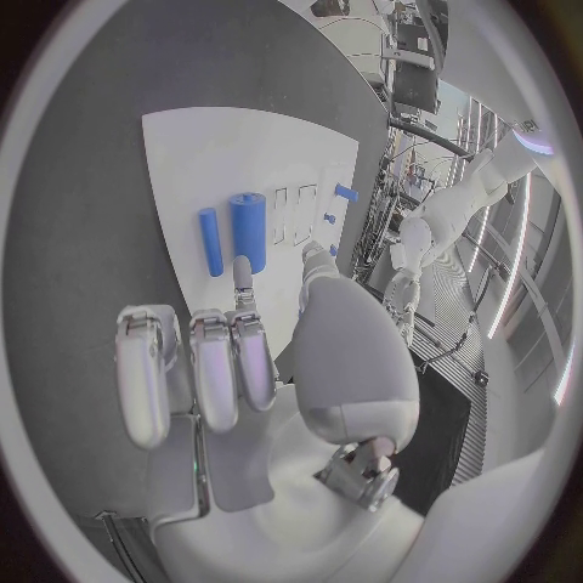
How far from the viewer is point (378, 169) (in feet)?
1.646

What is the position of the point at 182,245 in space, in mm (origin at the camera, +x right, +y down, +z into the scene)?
(-88, -31, 121)

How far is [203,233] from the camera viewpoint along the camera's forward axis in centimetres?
12.3

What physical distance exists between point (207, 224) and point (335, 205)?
0.272 meters

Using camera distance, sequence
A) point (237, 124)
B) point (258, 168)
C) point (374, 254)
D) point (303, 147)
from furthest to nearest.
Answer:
point (374, 254) > point (303, 147) > point (258, 168) > point (237, 124)

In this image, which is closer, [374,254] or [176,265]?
[176,265]

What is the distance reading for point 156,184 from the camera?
0.280 feet

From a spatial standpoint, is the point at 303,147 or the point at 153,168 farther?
the point at 303,147

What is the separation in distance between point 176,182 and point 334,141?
0.250 m

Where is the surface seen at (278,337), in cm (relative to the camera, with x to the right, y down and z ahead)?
(-1.7, 8.2, 35.6)

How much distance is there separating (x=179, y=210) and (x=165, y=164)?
31mm

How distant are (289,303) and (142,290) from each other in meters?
0.255

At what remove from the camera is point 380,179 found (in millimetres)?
544

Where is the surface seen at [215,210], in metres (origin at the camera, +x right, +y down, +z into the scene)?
(-0.064, -0.058, 0.132)

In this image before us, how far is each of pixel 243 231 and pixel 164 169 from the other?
0.252 ft

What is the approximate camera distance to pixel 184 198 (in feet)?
0.348

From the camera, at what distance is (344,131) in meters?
0.239

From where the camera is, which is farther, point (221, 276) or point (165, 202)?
point (221, 276)

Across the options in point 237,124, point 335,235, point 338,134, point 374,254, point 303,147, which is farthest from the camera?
point 374,254

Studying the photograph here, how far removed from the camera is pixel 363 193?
1.504 ft

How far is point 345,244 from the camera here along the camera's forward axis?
0.498 m

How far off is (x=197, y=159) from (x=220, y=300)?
121 millimetres

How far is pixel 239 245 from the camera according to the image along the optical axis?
146 mm
